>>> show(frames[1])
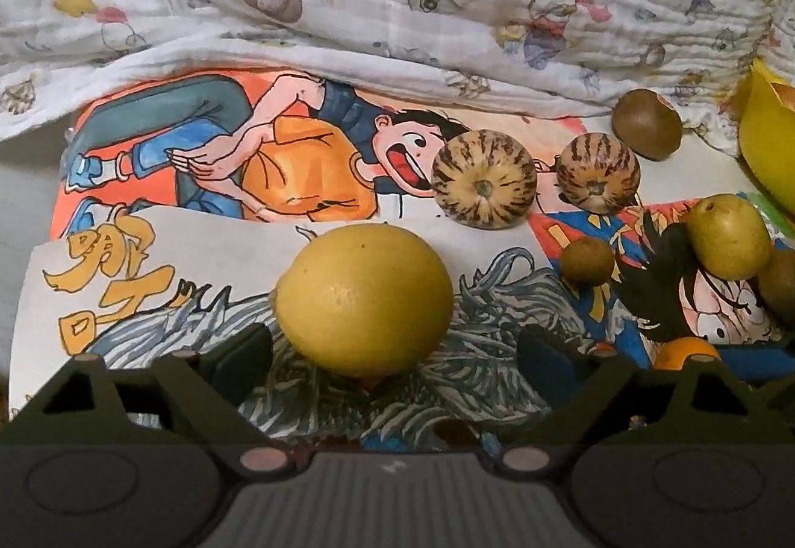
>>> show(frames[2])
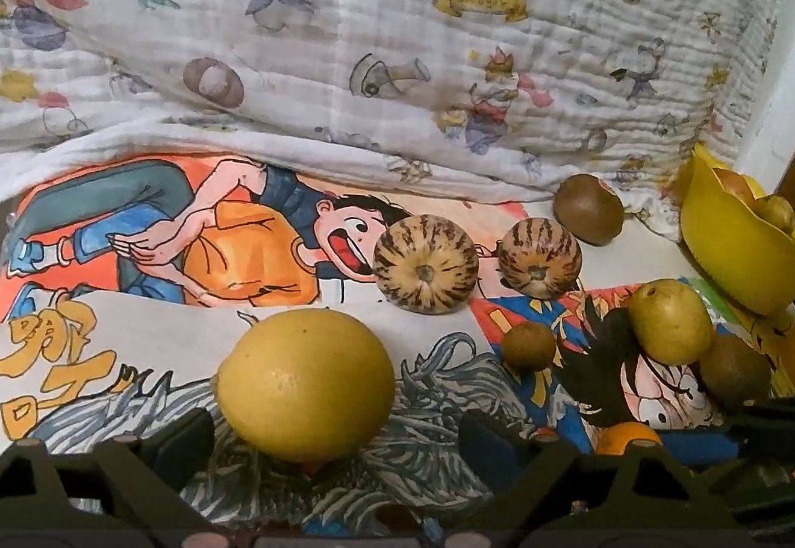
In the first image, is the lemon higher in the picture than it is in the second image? yes
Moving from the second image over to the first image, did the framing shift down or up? down
